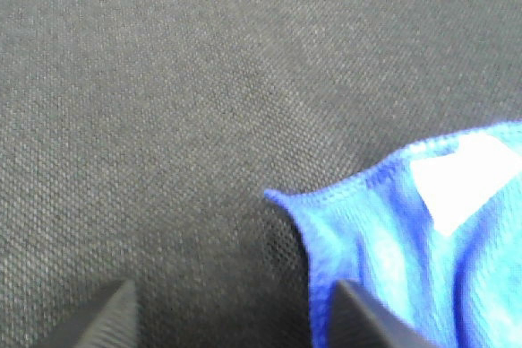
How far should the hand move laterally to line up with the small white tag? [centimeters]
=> 7 to the right
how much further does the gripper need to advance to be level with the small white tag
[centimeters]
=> 3
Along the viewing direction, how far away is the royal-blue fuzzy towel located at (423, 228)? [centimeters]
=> 13
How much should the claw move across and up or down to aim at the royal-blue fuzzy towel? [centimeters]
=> 6 to the right, 2 up
